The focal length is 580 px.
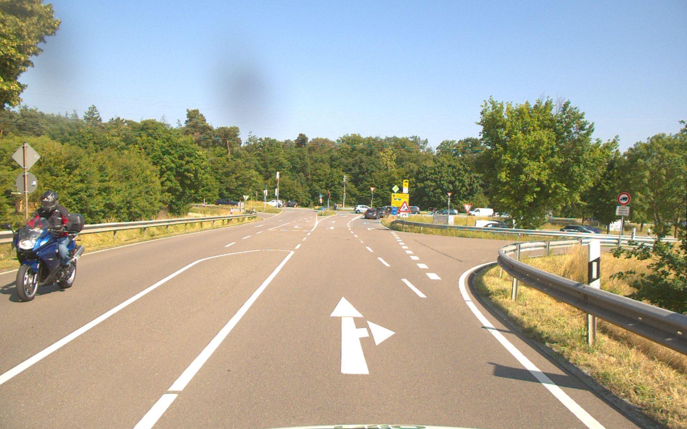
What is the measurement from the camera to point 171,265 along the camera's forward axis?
50.6 ft

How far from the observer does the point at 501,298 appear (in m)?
10.7

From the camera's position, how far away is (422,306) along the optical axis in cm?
964

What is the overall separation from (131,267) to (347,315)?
315 inches

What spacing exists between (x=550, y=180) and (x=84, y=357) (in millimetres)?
38435

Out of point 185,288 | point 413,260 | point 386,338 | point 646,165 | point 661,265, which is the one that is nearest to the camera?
point 386,338

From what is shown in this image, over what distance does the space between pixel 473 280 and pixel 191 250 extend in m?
10.9

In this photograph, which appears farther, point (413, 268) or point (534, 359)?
point (413, 268)

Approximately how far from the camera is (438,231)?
42582mm

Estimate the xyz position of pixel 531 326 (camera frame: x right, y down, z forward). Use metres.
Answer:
(2.53, 1.52, 8.01)

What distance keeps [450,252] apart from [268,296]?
14783 mm

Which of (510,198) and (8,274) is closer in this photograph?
(8,274)

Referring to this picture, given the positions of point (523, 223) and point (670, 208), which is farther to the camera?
point (523, 223)

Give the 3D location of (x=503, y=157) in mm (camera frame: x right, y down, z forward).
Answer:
(10579, -3520, 39541)

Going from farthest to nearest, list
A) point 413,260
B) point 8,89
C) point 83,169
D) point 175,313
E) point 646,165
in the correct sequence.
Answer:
1. point 646,165
2. point 83,169
3. point 413,260
4. point 8,89
5. point 175,313

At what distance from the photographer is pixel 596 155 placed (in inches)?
1593

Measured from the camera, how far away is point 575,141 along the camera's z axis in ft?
131

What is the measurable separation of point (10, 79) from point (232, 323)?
995cm

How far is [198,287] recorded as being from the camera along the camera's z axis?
11.1m

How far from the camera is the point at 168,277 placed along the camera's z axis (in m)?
12.5

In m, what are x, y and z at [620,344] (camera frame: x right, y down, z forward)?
(3.66, 1.72, 7.79)

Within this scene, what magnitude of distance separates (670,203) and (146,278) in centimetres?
1140

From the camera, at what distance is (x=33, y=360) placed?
571 cm
